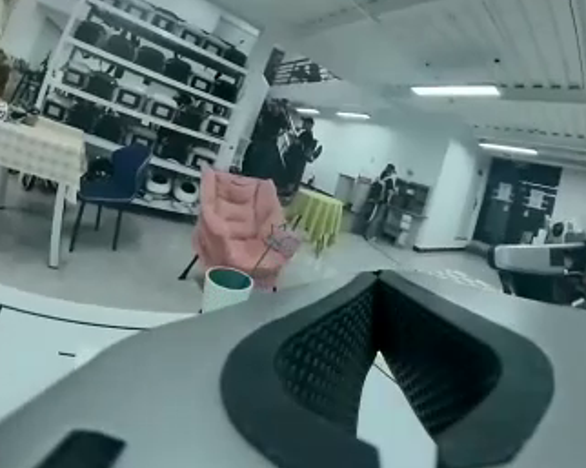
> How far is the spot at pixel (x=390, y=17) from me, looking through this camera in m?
1.97 m
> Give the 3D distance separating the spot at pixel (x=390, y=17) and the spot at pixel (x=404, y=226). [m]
3.90 m
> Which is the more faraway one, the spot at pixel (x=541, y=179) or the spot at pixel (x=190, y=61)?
the spot at pixel (x=541, y=179)
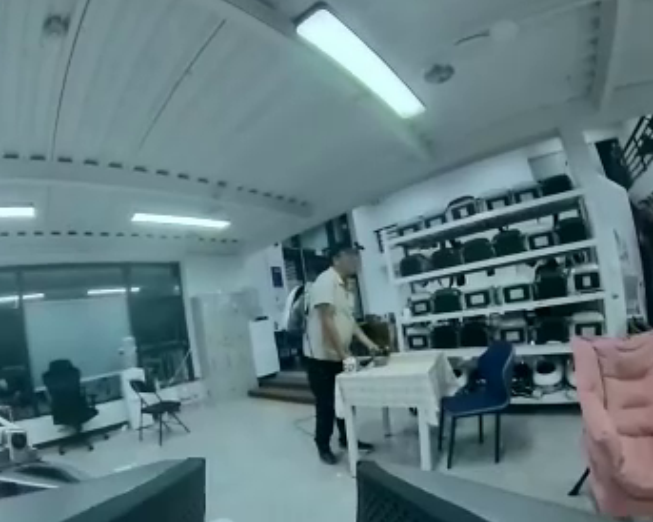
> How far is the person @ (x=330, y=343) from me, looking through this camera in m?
2.12 m
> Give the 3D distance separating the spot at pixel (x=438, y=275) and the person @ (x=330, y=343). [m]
1.44 m
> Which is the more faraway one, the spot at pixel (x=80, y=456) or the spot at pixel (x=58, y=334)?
the spot at pixel (x=58, y=334)
